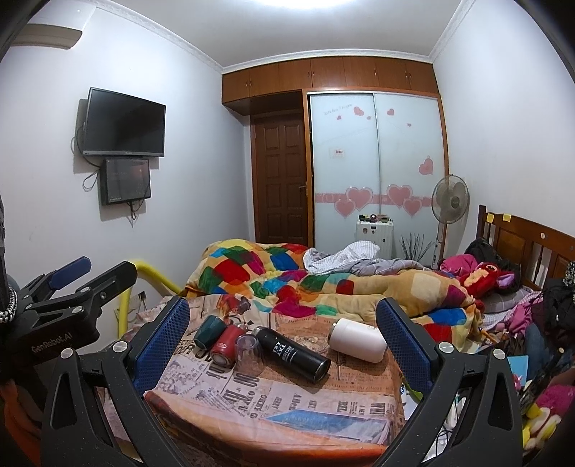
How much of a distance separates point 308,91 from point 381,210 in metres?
1.508

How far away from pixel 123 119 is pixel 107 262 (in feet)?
3.113

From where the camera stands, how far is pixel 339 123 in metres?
2.077

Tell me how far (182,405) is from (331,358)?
1.203 feet

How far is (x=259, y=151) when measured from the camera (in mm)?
3016

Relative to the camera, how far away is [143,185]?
4.301ft

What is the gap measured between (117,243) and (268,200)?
2232mm

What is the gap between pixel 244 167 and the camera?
307.2 cm

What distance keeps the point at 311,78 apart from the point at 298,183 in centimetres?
142.2

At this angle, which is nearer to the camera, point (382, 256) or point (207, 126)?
point (382, 256)

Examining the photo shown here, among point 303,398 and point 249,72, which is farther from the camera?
point 249,72

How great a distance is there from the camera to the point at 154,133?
1.337m

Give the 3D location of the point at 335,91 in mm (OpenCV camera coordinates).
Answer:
(580, -1571, 1960)

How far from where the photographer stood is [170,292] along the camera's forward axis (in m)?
1.704

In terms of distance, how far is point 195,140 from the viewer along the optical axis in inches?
77.12

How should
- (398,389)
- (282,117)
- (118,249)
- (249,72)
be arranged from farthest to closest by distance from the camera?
(282,117)
(249,72)
(118,249)
(398,389)

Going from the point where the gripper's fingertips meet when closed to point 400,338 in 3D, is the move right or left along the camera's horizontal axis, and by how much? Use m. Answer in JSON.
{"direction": "right", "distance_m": 0.053}

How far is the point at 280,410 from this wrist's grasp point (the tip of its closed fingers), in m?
0.374

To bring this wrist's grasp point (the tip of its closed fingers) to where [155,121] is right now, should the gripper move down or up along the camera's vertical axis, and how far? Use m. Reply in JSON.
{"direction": "up", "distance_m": 0.910}

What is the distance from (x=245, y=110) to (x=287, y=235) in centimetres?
188.9

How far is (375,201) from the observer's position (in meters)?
2.155

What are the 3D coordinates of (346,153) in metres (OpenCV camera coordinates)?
(0.682, -0.884, 2.139)

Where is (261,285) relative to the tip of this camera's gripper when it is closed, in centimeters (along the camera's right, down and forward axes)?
(-9.9, 19.9, 94.2)

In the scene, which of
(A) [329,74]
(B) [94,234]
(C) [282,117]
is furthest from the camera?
(C) [282,117]

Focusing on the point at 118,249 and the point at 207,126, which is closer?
the point at 118,249

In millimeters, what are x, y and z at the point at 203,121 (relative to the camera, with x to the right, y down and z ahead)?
(-826, -1243, 2035)

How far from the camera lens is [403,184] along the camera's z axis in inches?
79.36
